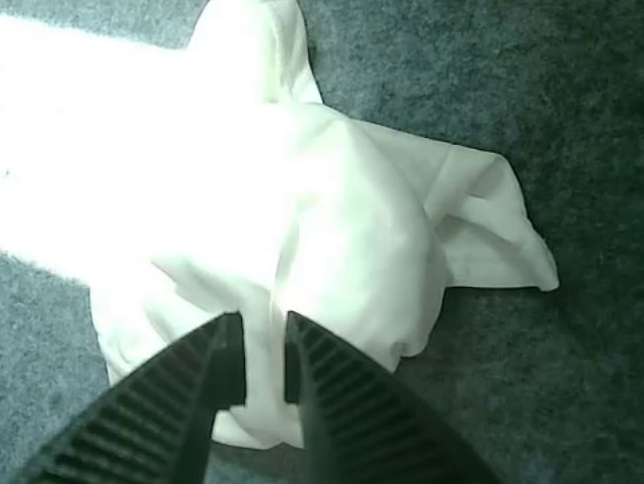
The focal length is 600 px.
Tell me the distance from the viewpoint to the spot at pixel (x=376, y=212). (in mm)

229 millimeters.

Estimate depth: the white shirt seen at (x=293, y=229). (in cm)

23.3 centimeters.

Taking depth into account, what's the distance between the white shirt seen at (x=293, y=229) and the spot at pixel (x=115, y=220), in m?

0.118 meters.

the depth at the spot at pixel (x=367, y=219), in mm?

229 millimeters.

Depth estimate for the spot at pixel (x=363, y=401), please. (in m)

0.103 meters.

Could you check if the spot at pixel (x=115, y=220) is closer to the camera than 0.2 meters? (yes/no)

No.

